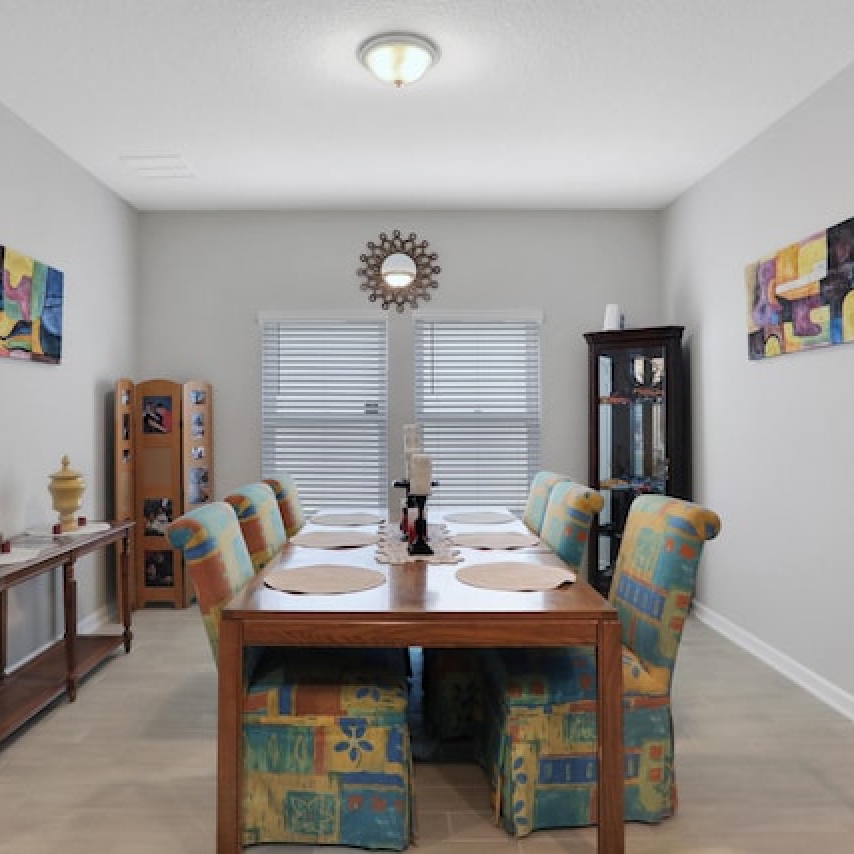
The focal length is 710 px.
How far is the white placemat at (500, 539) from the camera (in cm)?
282.7
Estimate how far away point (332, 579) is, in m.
2.176
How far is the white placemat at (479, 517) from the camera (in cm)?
348.8
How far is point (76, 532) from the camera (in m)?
3.392
